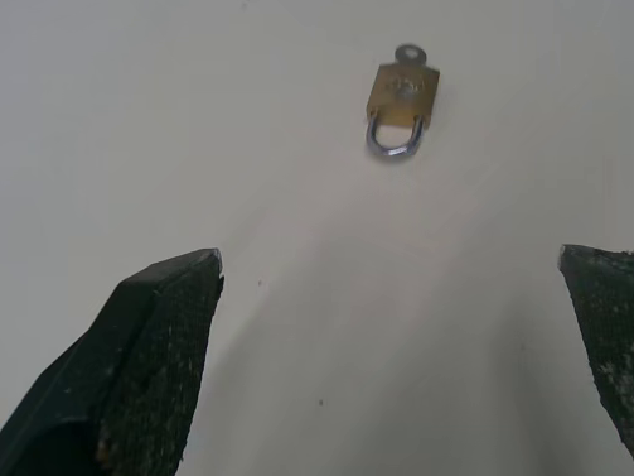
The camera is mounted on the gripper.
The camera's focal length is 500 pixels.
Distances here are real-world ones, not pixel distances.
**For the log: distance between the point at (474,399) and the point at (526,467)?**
In the real scene, the point at (474,399) and the point at (526,467) are separated by 18 millimeters, point to point.

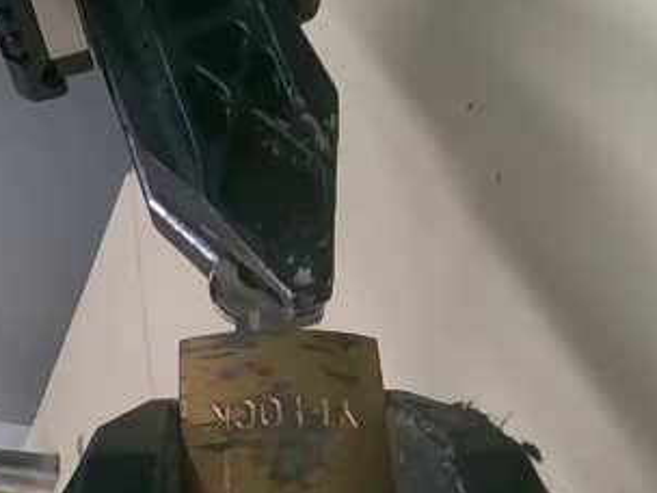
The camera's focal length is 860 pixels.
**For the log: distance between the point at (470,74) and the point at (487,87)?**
In the real scene, the point at (470,74) and the point at (487,87) are separated by 10 millimeters, point to point.

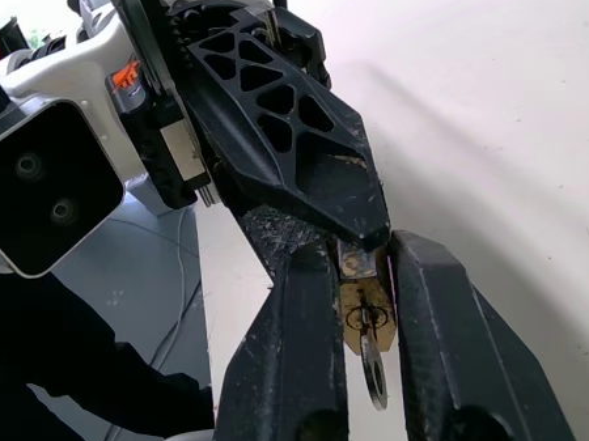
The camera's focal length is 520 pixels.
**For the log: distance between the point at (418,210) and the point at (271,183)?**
In the real scene, the point at (418,210) and the point at (271,183) are separated by 148 millimeters, point to point.

